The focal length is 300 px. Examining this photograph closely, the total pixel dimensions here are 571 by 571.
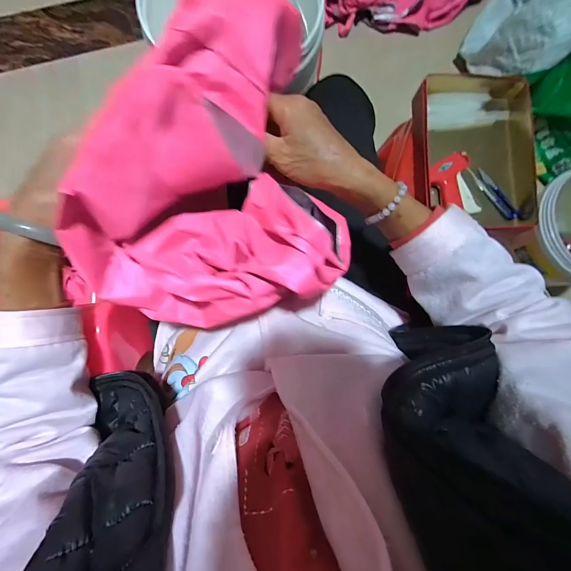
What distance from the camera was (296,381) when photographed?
0.231m

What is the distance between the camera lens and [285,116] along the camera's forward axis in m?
0.271

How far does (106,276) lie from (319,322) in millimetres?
204

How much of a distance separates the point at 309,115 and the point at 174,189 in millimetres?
134

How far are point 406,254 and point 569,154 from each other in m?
0.848

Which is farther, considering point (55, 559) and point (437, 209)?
point (437, 209)

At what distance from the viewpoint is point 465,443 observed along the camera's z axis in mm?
182

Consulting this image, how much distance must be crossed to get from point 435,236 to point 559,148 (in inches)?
33.84

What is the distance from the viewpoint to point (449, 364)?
20.6 cm

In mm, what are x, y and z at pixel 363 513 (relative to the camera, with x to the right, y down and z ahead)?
(34, 99, 132)

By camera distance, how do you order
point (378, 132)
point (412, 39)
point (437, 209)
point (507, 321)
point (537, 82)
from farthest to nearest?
1. point (378, 132)
2. point (412, 39)
3. point (537, 82)
4. point (437, 209)
5. point (507, 321)

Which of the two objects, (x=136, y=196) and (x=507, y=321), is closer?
(x=136, y=196)

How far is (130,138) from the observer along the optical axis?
0.195 metres

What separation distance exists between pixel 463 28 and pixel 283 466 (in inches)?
49.20

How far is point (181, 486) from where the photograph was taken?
178 mm

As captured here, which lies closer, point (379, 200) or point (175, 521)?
point (175, 521)

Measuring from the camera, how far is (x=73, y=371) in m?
0.282

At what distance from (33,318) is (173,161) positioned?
17.9cm

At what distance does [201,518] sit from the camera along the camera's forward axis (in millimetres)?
158

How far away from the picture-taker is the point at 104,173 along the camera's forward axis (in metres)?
0.203

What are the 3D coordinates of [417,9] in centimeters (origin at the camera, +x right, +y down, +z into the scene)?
(38.2, -79.7, 87.2)

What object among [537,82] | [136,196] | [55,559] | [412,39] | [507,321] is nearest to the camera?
[55,559]

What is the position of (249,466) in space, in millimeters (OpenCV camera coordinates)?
(-23, 116, 194)
